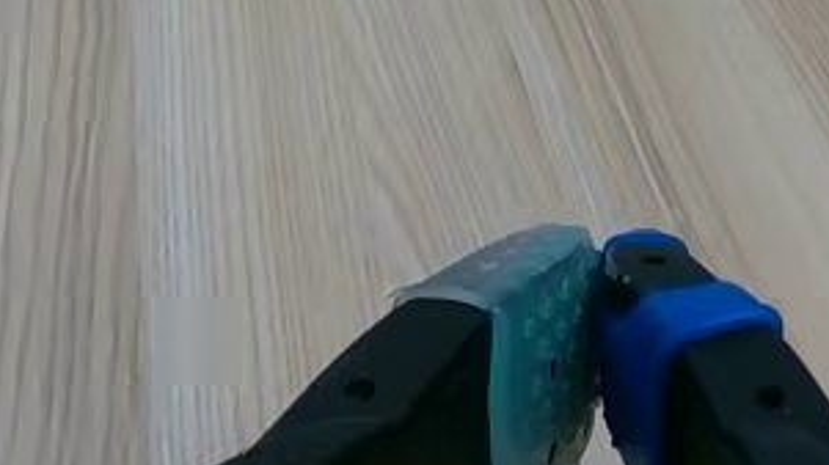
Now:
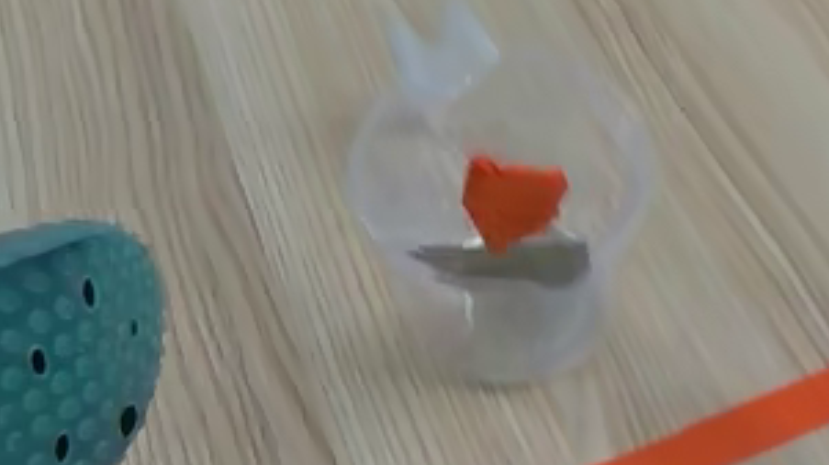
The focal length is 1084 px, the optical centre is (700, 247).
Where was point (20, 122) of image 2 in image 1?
out of view
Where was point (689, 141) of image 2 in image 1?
out of view
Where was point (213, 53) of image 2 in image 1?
[164, 312]
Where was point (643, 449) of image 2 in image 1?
out of view
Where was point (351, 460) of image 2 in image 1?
out of view
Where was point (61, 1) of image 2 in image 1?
out of view
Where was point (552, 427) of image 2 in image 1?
out of view
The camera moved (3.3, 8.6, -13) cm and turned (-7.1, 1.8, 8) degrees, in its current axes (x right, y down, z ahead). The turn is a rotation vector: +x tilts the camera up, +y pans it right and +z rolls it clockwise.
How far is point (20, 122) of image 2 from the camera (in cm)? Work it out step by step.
In image 1: out of view, so can't triangulate
Depth ≈ 42.9 cm
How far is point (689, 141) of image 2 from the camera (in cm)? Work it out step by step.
In image 1: out of view, so can't triangulate
Depth ≈ 45.4 cm
